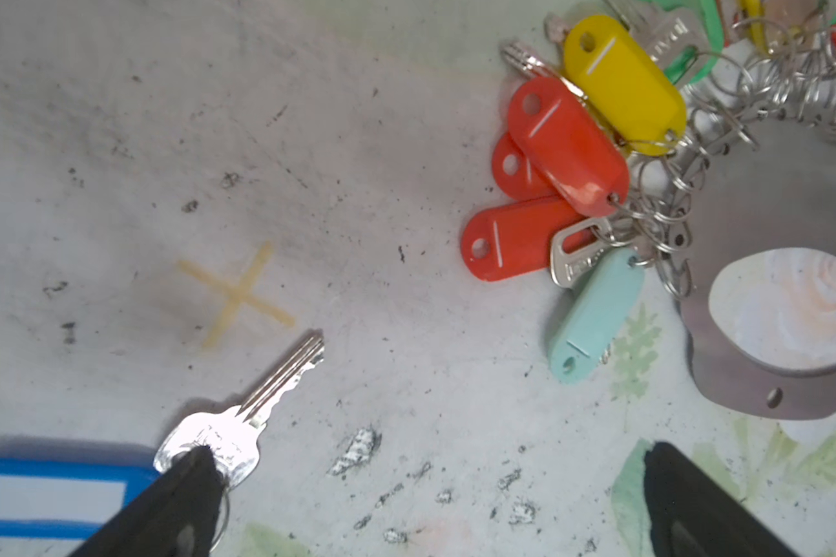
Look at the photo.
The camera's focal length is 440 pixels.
Would shoving the key located at <227, 430> leftward bring it closer to the middle of the picture?
1. no
2. yes
Answer: 1
Would someone who claims the yellow tag located at <628, 88> lies right of the image centre be mistaken?
1. no
2. yes
Answer: 1
Which of the gripper's sides, left or right, faces the key located at <227, 430> from the wrist camera's view?
1. right
2. left
Answer: 2
With respect to the blue tag located at <585, 333>, does a leftward slide of the gripper in the camera image move it toward it or away from it?
1. away from it
2. toward it
Answer: 1
